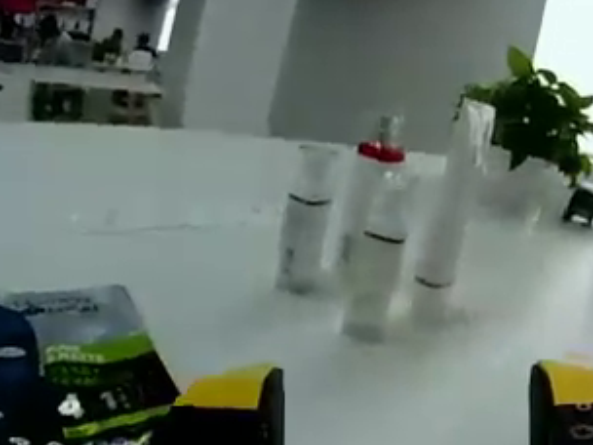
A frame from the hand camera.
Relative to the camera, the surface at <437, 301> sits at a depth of 338 mm.
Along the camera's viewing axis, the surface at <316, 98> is 3432 mm out.
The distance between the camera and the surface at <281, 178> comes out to 738 mm.
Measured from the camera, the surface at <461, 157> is 296 mm away.
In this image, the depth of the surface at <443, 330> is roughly 326 mm.
